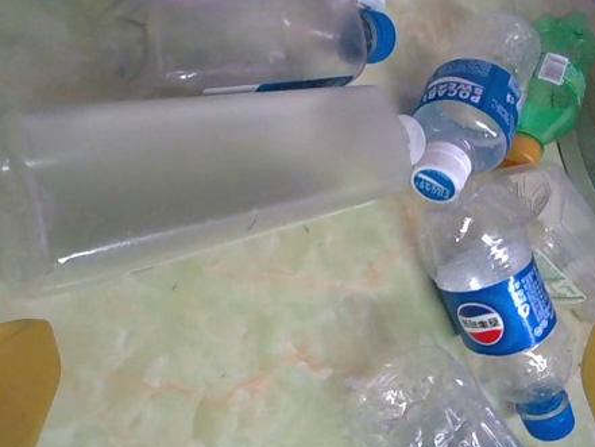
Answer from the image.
[request] Trimming the image upward from its lower edge, which of the frosted bottle near (107,189) or the POCARI SWEAT bottle near (467,110) is the last to be trimmed off?
(1) the POCARI SWEAT bottle
(2) the frosted bottle
[reply] 1
[request] Counting pixel columns from the left edge, does the frosted bottle near (107,189) sit in a higher-numbered column than the POCARI SWEAT bottle near (467,110)?
(1) yes
(2) no
[reply] 2
[request] If this photo were printed and then turned round through a half circle, which side would the POCARI SWEAT bottle near (467,110) be on, right or left?
(1) left
(2) right
[reply] 1
[request] If the robot must leave behind whichever item appears nearer the top of the photo, which of the frosted bottle near (107,189) or the POCARI SWEAT bottle near (467,110) does it take?
(1) the frosted bottle
(2) the POCARI SWEAT bottle
[reply] 1
